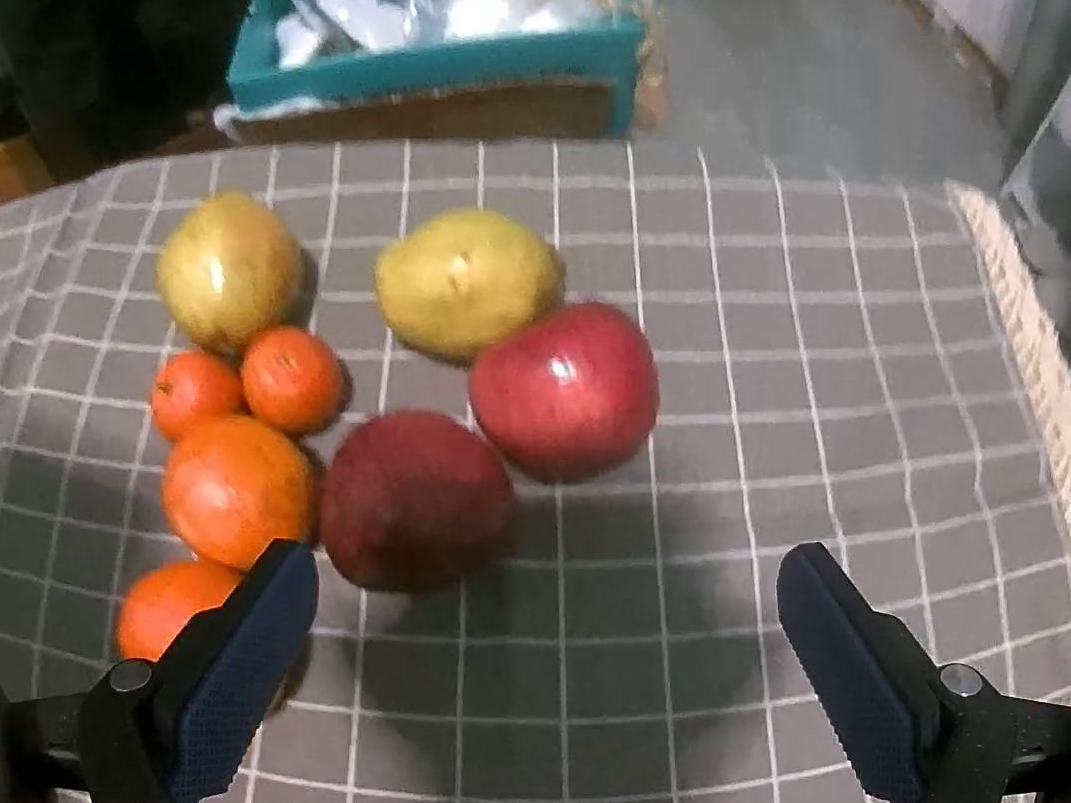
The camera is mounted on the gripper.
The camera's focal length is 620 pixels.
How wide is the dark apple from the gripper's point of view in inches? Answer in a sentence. It measures about 2.6 inches.
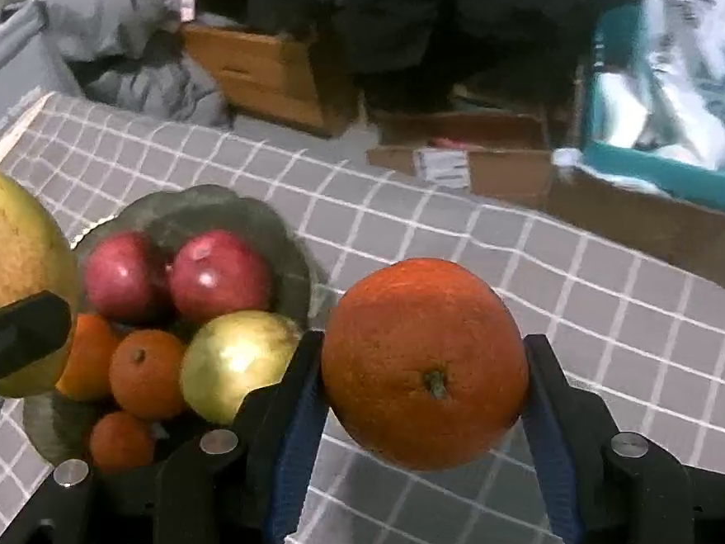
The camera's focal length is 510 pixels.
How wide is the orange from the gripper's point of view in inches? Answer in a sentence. It measures about 1.6 inches.
